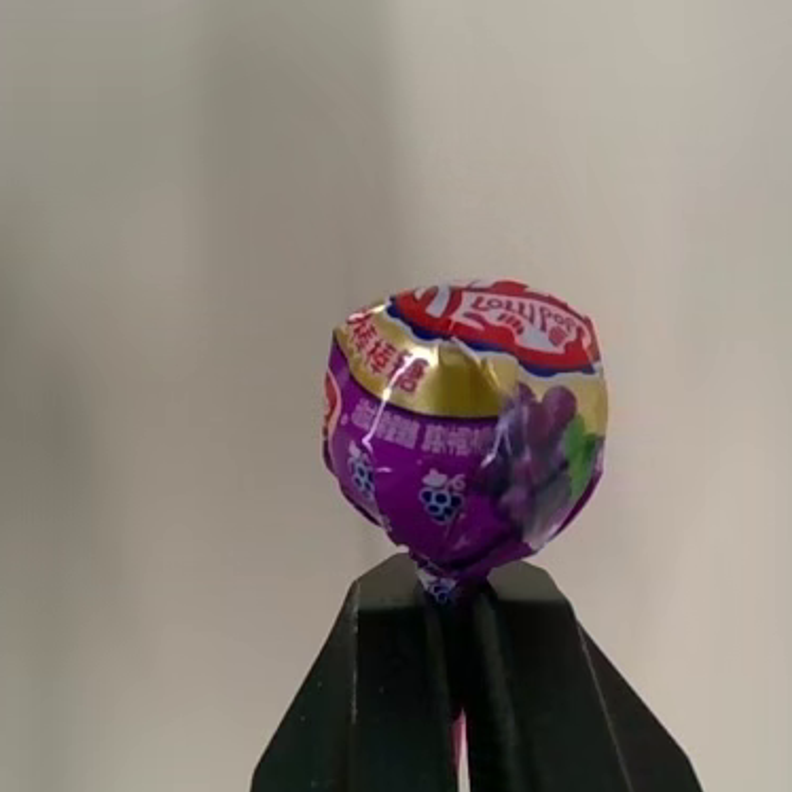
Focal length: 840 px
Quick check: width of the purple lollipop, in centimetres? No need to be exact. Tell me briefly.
The purple lollipop has a width of 3 cm.

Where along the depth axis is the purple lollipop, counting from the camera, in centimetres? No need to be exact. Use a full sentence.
As far as I can tell, the purple lollipop is 7 cm from the camera.

